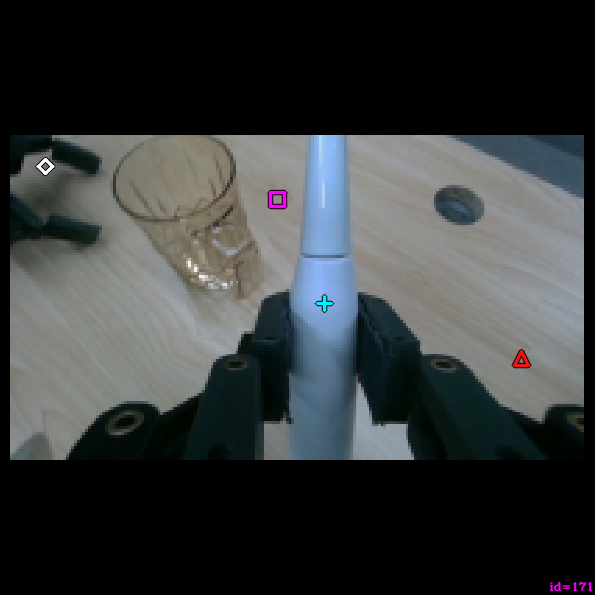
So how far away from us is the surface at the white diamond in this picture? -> approx. 33.3 centimetres
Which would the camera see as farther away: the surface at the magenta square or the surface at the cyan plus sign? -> the surface at the magenta square
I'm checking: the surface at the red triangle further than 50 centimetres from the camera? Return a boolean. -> false
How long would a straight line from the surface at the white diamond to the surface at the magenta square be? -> approx. 27.2 centimetres
